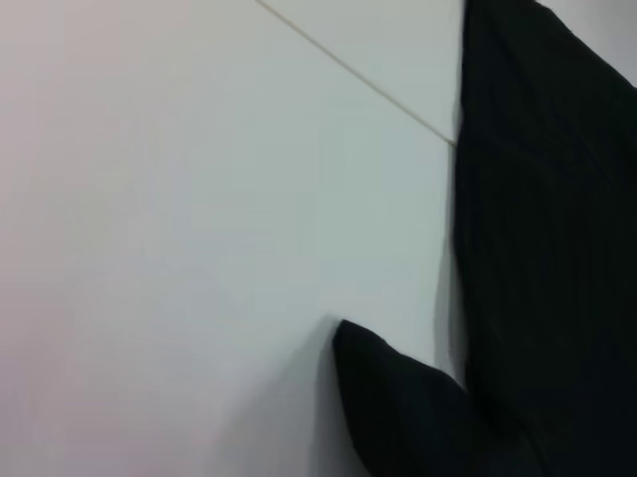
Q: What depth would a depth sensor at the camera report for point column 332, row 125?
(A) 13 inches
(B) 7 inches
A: A
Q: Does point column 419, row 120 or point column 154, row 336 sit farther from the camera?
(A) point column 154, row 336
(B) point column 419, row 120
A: B
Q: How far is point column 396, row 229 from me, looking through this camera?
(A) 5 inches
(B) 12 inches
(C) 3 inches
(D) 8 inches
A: B
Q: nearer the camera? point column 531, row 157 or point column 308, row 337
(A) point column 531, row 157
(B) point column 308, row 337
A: B
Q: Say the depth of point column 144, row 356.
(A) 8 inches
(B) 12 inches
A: A
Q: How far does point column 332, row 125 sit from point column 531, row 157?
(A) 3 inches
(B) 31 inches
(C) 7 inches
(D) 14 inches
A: C
